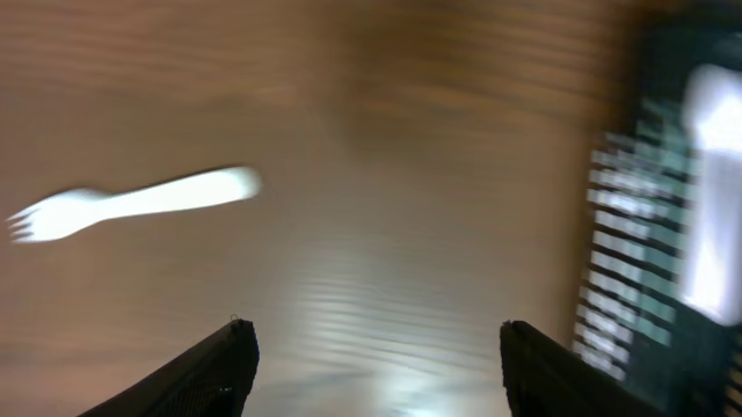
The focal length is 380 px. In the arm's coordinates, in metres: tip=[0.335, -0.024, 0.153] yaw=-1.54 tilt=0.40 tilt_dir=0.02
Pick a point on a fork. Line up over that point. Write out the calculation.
Fork: at (78, 207)
Going straight down, the gripper lands at: (370, 244)
Offset right in the picture ≈ -0.201 m
Offset up in the picture ≈ 0.023 m
Picture right, in the arm's axes = (cos(yaw), sin(yaw)) = (cos(-1.54), sin(-1.54)) = (0.031, -1.000)
Picture up, in the arm's axes = (-sin(yaw), cos(yaw)) = (1.000, 0.031)
Move = offset right × picture right + offset up × picture up = -0.201 × (0.031, -1.000) + 0.023 × (1.000, 0.031) = (0.017, 0.202) m
New position = tip + move = (0.335, -0.024) + (0.017, 0.202) = (0.352, 0.178) m
Distance to move = √(0.017² + 0.202²) = 0.203 m
Lined up to begin with (within 0.02 m)? 0.203 ≥ 0.02, so no
